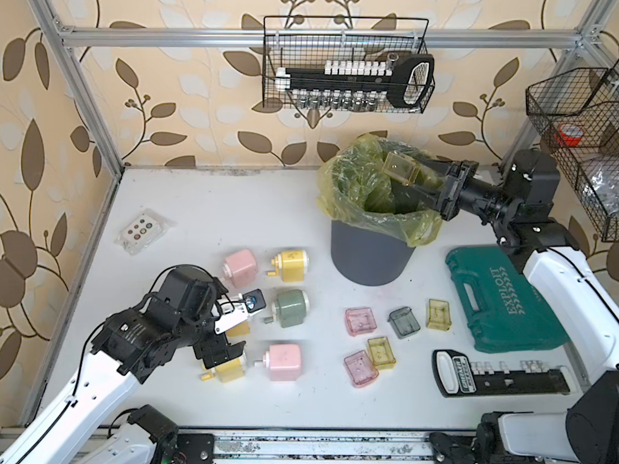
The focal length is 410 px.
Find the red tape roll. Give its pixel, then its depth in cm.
(568, 135), 81.8 cm
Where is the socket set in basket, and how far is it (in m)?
(407, 81), 0.854 m
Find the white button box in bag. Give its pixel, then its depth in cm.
(145, 227), 105.1 cm
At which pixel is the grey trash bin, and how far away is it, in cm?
(364, 256), 98.1 cm
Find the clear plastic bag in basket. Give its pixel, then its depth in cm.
(613, 187), 70.9 cm
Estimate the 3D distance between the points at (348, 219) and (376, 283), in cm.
26.7
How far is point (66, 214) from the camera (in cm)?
101.0
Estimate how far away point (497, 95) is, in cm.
106.5
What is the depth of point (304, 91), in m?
0.862
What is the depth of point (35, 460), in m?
0.419
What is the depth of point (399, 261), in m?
1.000
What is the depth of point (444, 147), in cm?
119.5
